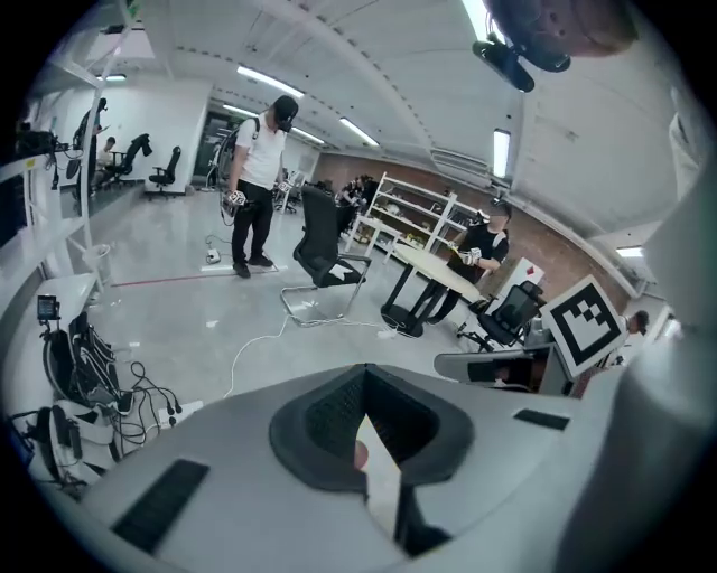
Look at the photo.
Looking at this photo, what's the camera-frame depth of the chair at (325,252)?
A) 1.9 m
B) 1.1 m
B) 1.1 m
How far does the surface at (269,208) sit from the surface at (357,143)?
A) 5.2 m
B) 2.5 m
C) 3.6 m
A) 5.2 m
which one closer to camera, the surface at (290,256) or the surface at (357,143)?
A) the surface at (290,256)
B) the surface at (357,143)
A) the surface at (290,256)
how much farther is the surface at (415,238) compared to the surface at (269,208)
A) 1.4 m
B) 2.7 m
B) 2.7 m
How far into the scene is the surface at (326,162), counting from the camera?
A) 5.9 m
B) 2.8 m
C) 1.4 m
A) 5.9 m
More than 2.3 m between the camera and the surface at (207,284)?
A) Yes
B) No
B) No
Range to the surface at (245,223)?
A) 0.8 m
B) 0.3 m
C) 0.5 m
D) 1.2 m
D) 1.2 m
